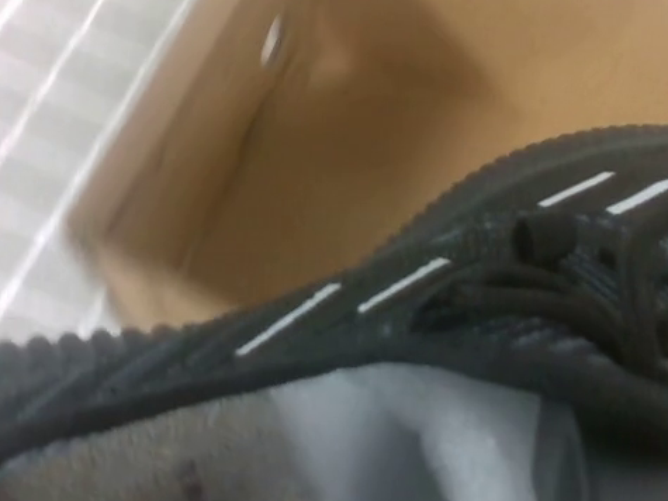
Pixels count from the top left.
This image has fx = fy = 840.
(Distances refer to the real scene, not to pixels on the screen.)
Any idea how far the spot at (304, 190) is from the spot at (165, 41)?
Approx. 141 mm

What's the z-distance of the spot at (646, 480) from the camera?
Approx. 84 mm

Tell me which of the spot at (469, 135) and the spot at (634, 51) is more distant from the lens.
The spot at (469, 135)

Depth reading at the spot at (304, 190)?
Approx. 477 mm

